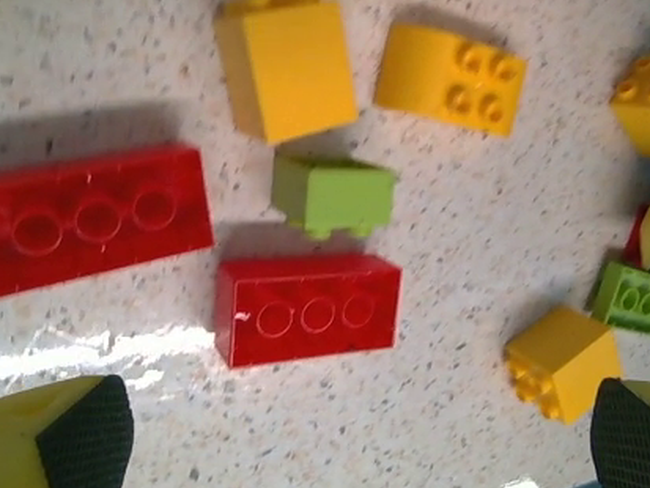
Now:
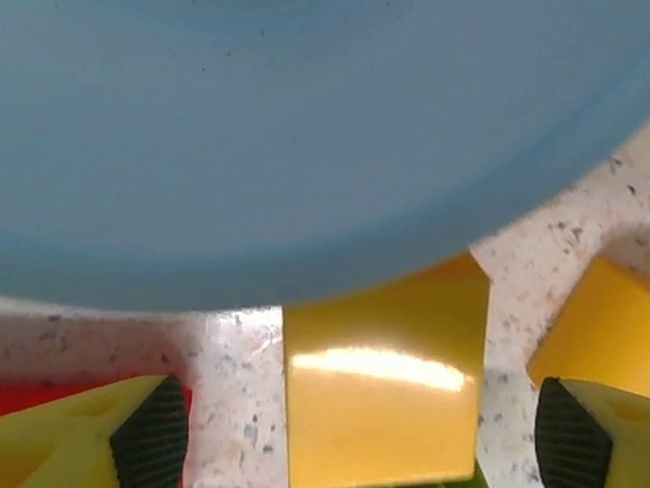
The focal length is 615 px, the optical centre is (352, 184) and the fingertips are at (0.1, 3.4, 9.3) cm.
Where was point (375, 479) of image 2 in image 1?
[309, 126]
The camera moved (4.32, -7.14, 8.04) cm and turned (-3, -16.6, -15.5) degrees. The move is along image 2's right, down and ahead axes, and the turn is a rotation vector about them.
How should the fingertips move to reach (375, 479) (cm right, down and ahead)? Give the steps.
Match in image 1: (309, 126)
Lens distortion: small
With the camera's turn undone = (309, 126) rotated by (3, 16.6, 15.5) degrees = (510, 106)
Parallax in y = 106 − 479 = -373 px
Pixels from centre = 106 − 184 = -78 px
Depth = (focal length × move down − pixels from centre × move ahead) / parallax = (615 × (-7.14) − (-78) × 8.04) / (-373) = (-4391.1 − (-627.12)) / (-373) = -3763.98 / (-373) = 10.1 cm
Right of the camera = (x − centre x) × depth / focal length = (375 − 352) × 10.1 / 615 = 0.4 cm
Down from the camera = (y − centre y) × depth / focal length = (479 − 184) × 10.1 / 615 = 4.8 cm
From the fingertips = (right, down, depth) − fingertips = (0.4, 4.8, 10.1) − (0.1, 3.4, 9.3) = (0.3, 1.4, 0.8) cm
Would closing now pinch that exact spot? maybe
